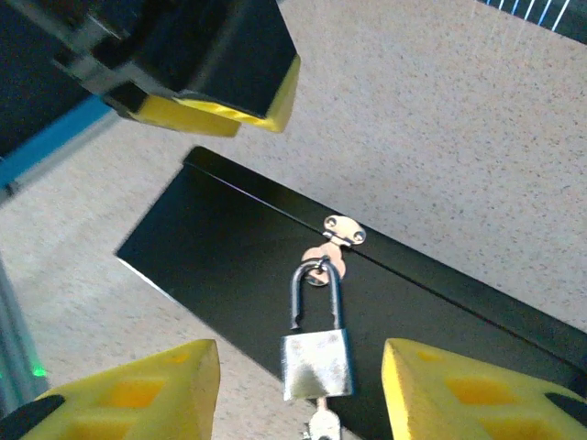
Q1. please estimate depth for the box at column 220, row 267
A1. 19.0 centimeters

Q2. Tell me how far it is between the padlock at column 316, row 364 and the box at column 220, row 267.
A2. 7.2 centimeters

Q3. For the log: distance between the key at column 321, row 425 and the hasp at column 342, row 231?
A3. 8.9 centimeters

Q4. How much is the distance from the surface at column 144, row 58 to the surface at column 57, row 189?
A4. 45.5 centimeters

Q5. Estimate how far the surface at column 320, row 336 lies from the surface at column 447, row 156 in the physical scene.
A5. 30.7 centimeters

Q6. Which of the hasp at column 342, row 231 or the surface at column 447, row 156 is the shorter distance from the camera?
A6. the hasp at column 342, row 231

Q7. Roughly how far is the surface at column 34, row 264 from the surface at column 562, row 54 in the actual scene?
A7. 68.7 centimeters

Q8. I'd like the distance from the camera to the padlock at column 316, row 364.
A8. 15.3 centimeters

